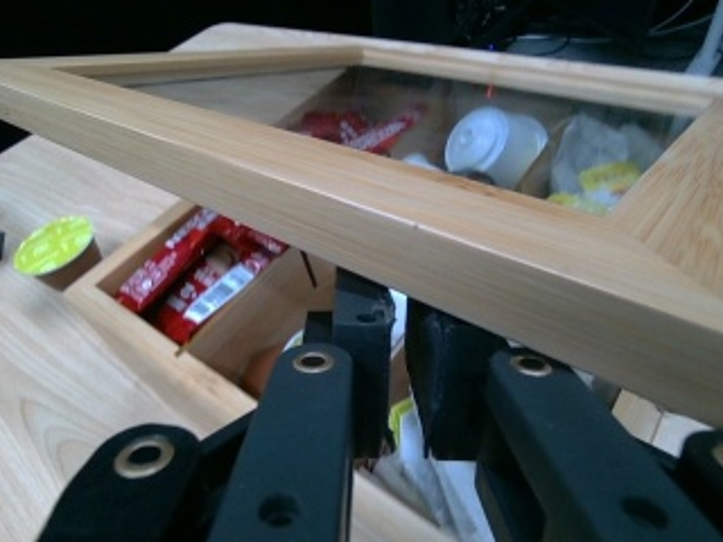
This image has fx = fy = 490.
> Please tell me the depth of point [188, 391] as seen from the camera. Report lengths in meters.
0.176 meters
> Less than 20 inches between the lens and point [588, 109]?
yes
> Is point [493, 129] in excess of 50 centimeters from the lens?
no
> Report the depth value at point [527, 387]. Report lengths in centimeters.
6.7 centimeters
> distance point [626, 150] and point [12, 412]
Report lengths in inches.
13.9 inches
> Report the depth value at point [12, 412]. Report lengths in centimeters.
27.3 centimeters
